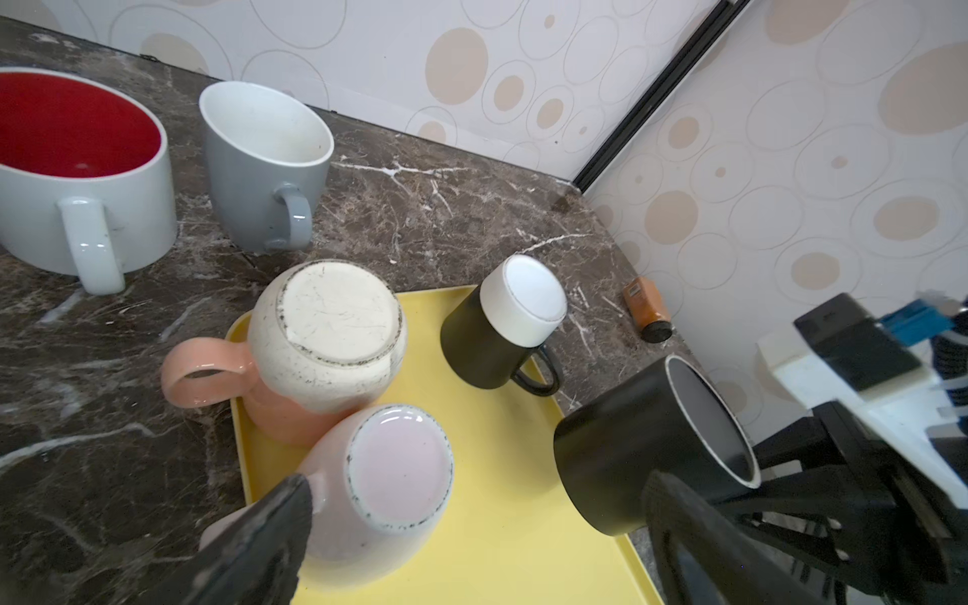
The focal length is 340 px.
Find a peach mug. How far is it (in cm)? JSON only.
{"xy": [317, 362], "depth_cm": 16.9}
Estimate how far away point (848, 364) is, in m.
0.156
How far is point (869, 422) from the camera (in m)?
0.160
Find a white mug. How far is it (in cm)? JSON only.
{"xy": [88, 223], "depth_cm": 17.8}
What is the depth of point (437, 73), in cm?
52.1
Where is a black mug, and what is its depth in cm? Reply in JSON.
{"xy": [502, 322], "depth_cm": 27.9}
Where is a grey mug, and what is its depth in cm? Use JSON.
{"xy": [267, 137], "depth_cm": 26.9}
